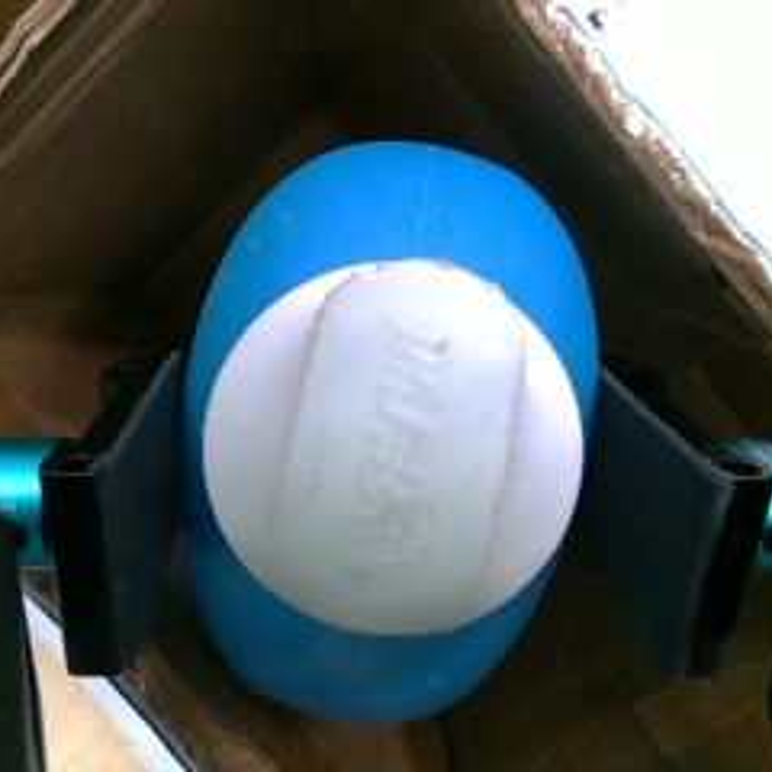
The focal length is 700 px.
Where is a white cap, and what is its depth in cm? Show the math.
Position in the image: (394, 426)
Edges: (392, 262), (392, 632)
Apparent size = 632 - 262 = 370 px
Actual size ~ 4.1 cm
Depth = focal length * actual size / apparent size = 700 * 4.1 / 370 = 7.8 cm
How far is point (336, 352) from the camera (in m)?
0.07
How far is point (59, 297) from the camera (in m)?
0.18
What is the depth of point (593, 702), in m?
0.15
